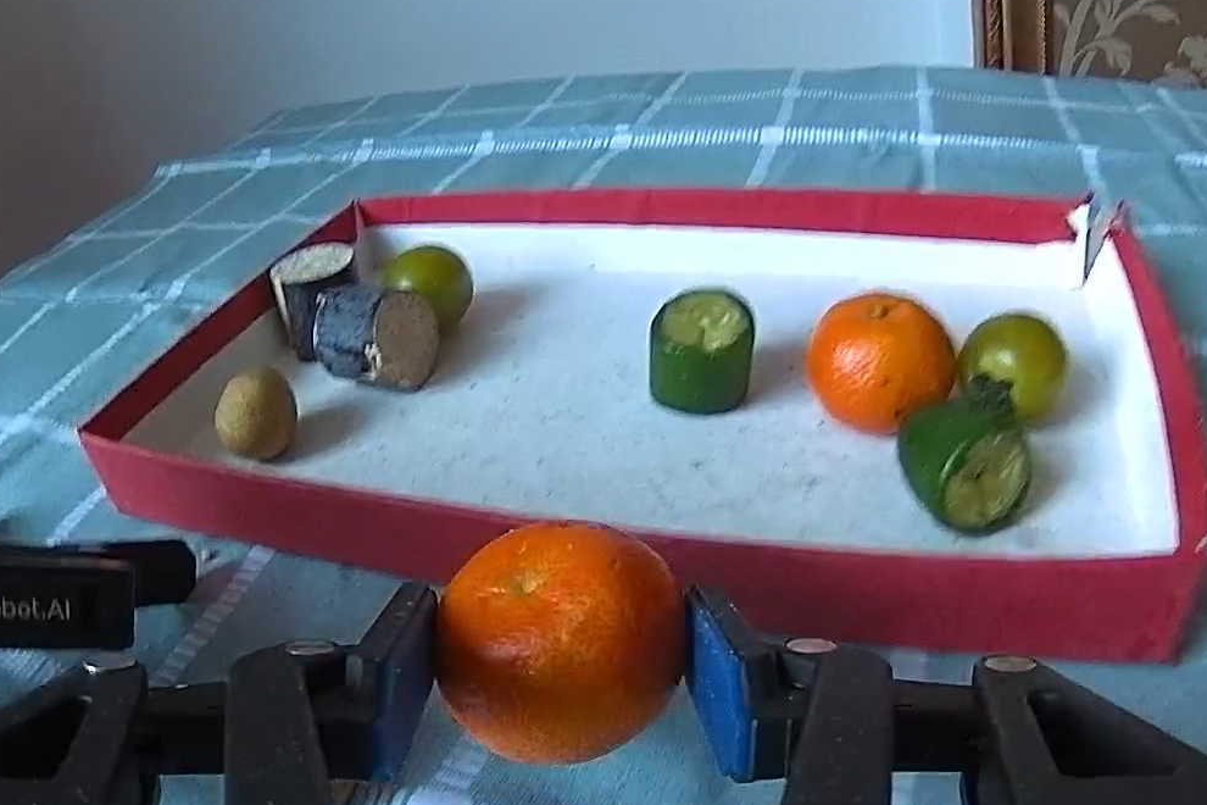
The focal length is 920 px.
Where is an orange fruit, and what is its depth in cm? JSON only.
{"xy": [565, 643], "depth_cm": 11.7}
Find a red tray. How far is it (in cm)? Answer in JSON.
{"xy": [774, 506], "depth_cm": 23.5}
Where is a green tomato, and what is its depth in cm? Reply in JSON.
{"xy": [1018, 351], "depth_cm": 22.8}
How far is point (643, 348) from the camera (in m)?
0.309
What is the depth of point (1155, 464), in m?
0.202
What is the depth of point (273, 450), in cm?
27.9
